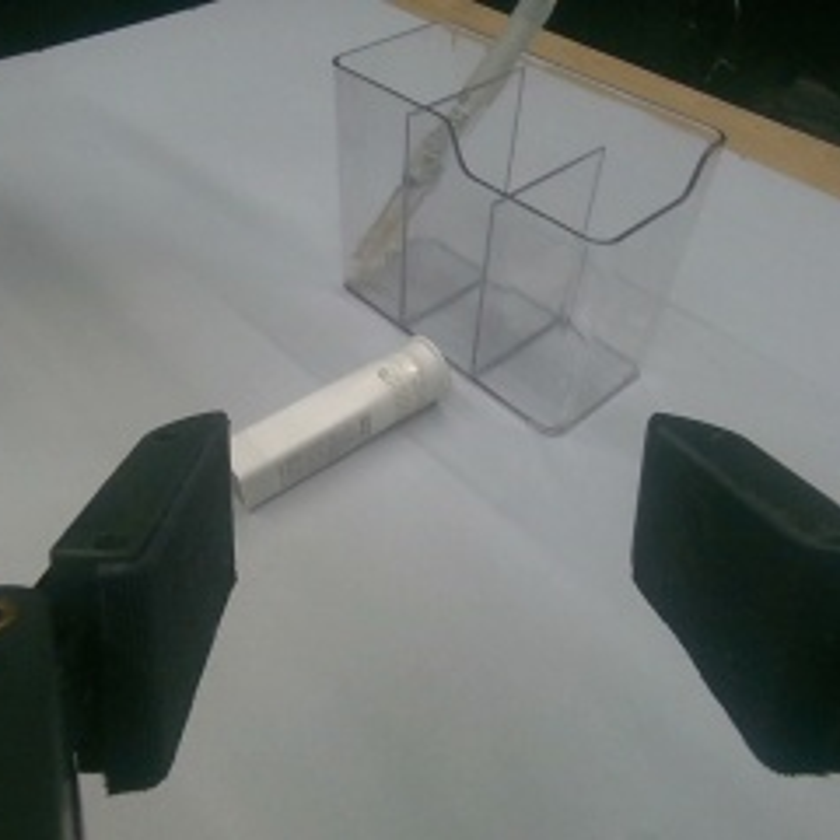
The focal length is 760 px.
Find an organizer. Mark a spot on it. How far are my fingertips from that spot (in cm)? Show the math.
Where the fingertips would meet: at (413, 464), depth: about 11.2 cm
Organizer: at (558, 292), depth: about 24.5 cm
Forward = object depth - fingertip depth = 24.5 - 11.2 = 13.3 cm
Right of the fingertips: about 5.7 cm
Down from the fingertips: about -4.7 cm
Straight-line distance = sqrt(forward^2 + right^2 + down^2) = sqrt(13.3^2 + 5.7^2 + (-4.7)^2) = 15.2 cm
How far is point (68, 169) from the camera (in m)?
0.42
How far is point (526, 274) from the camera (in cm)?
25.1
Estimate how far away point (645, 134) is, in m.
0.26
